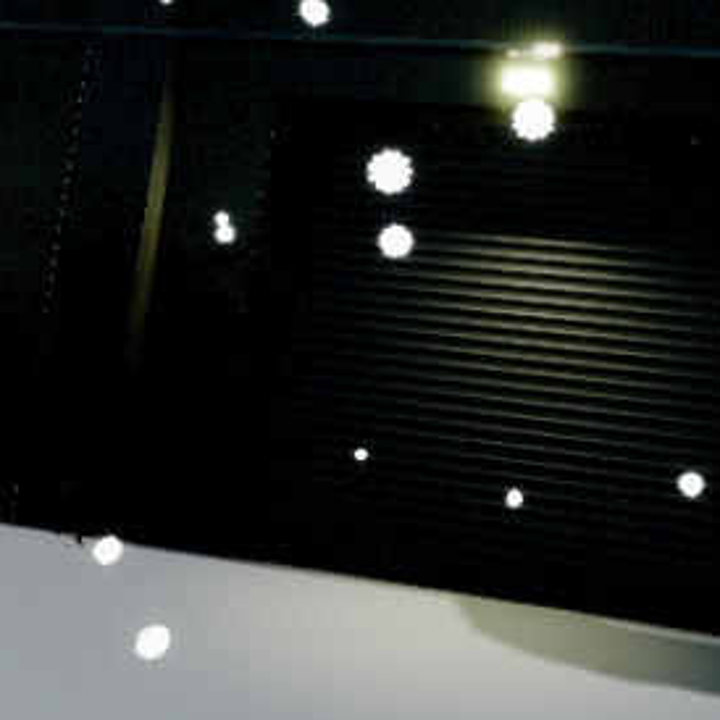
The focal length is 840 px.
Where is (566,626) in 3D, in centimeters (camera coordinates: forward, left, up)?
(693, -173, -208)

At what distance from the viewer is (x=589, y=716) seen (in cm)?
542

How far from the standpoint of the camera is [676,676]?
6.05 metres

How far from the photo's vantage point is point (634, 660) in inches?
248

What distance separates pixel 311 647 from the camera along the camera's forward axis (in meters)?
6.38

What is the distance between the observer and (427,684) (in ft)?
19.1

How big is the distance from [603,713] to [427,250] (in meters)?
4.34

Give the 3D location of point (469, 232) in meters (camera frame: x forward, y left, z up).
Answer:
(8.03, -1.12, 1.27)

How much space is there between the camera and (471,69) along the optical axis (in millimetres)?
7630

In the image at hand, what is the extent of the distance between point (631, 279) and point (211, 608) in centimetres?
441

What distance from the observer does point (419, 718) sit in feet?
17.6

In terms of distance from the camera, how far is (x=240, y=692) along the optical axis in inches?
224

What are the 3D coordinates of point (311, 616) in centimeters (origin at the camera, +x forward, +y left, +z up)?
(697, 25, -187)

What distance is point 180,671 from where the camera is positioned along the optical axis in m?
5.95

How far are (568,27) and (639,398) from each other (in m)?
3.52

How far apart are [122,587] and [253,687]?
6.94 ft
